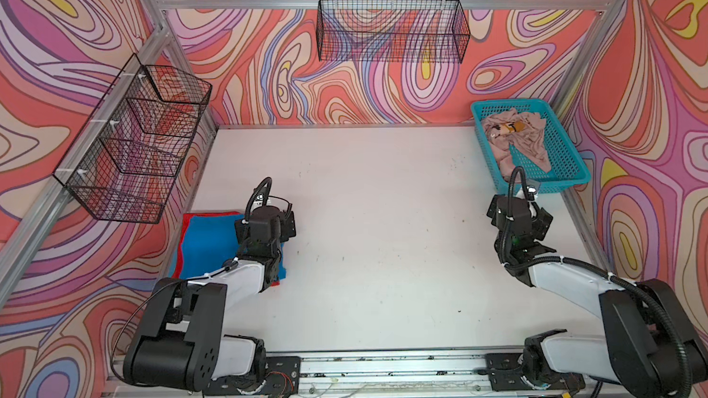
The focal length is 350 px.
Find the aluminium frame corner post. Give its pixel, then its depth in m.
(608, 25), 0.973 m
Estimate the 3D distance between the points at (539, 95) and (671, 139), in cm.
47.7
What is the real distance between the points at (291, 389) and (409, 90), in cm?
90.2
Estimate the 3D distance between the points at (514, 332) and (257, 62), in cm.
102.4
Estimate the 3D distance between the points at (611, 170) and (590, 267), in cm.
53.3
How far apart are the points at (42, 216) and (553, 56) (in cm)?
129.5
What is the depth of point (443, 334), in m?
0.818
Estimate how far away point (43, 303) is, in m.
0.601
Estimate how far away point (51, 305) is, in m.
0.618
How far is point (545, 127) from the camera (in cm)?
115.0
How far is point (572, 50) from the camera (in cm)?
106.6
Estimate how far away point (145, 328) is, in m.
0.438
